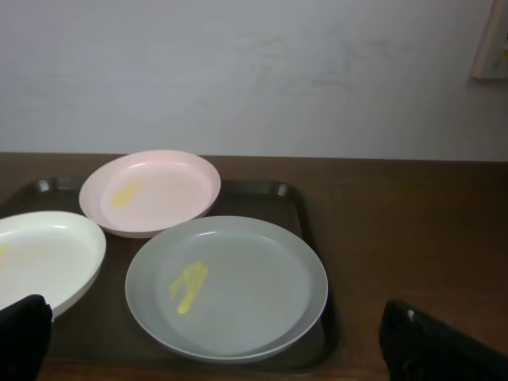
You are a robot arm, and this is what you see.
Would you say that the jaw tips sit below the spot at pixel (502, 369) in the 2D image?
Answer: no
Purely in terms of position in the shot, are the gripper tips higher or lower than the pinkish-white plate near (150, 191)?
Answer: lower
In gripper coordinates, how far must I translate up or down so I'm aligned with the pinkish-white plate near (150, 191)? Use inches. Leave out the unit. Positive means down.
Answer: 5.4
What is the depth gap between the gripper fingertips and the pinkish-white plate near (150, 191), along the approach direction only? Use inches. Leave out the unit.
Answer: 14.8
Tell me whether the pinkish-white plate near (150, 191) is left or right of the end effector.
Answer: left
